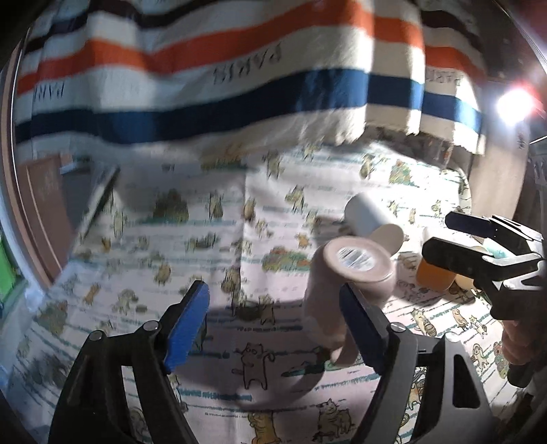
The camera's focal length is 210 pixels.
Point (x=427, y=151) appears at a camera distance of 41.9 centimeters.
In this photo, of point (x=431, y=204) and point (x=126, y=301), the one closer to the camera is point (x=126, y=301).
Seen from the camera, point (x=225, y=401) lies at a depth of 13.0 centimeters.
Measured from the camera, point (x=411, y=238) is 38.3 centimeters away.
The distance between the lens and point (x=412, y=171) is 40.5 centimeters.
